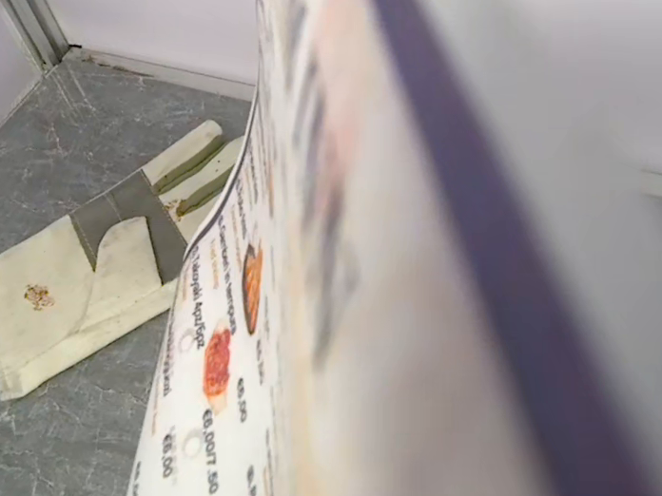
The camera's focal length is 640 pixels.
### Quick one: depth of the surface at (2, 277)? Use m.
It's about 0.496 m away.

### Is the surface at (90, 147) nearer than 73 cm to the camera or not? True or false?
true

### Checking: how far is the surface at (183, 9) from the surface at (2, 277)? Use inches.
Looks like 10.5 in.

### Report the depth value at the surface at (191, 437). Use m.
I'd estimate 0.147 m.

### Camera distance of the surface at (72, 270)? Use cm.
It's roughly 48.9 cm from the lens.

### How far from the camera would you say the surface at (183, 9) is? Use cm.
Somewhere near 55.8 cm.

